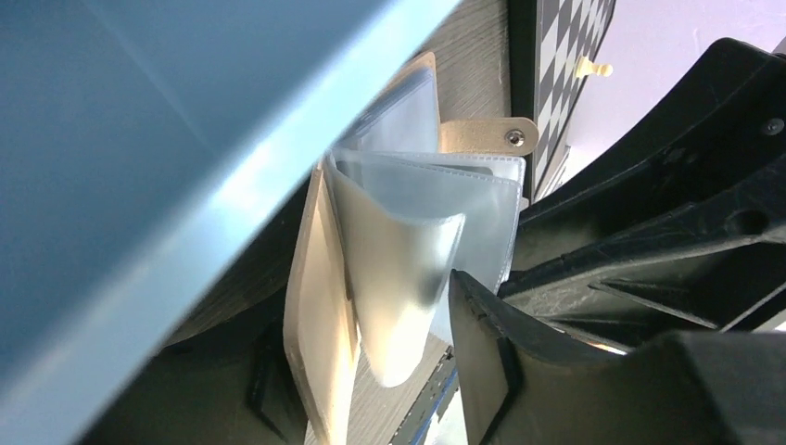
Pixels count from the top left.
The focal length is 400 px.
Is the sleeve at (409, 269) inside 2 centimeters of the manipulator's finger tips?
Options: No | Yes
No

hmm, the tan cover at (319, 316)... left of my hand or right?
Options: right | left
left

